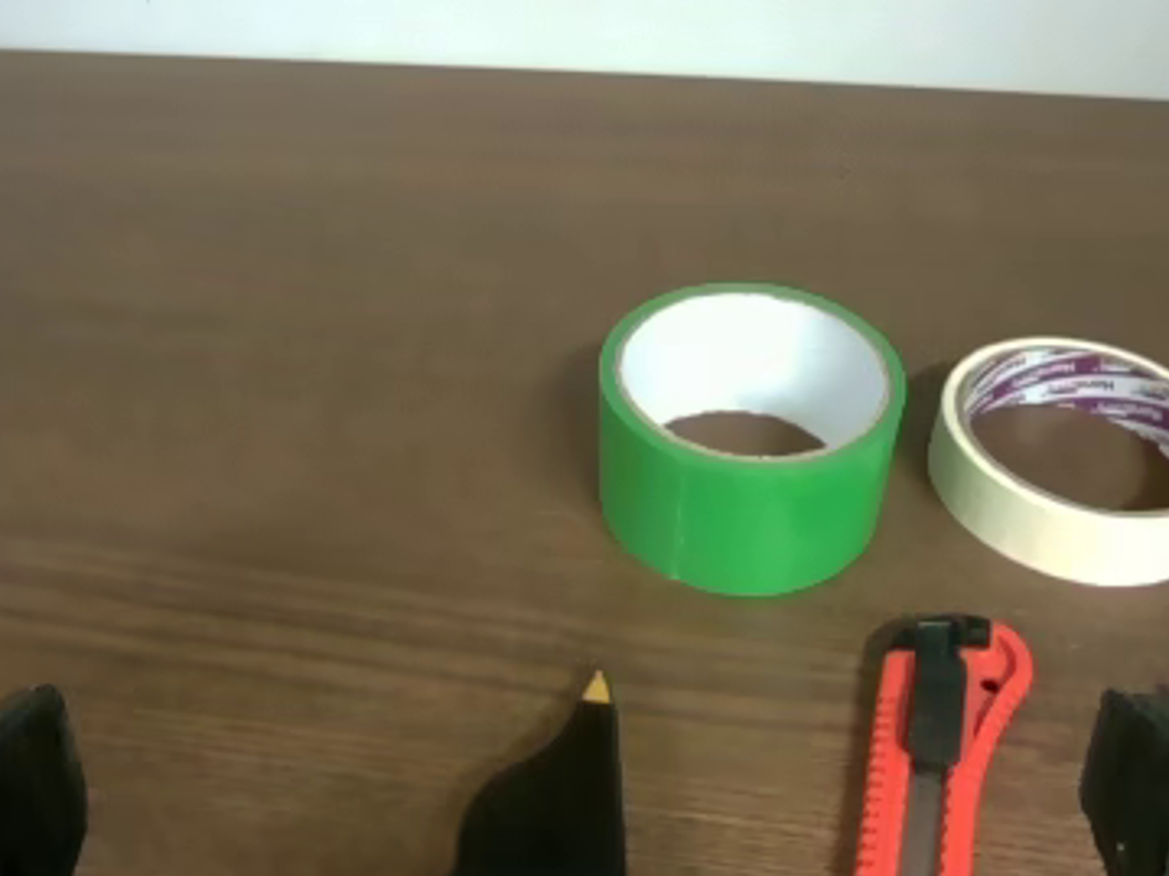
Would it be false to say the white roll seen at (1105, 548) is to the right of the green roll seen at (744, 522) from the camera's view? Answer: no
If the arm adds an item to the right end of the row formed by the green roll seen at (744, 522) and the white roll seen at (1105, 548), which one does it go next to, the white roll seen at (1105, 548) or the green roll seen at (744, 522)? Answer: the white roll
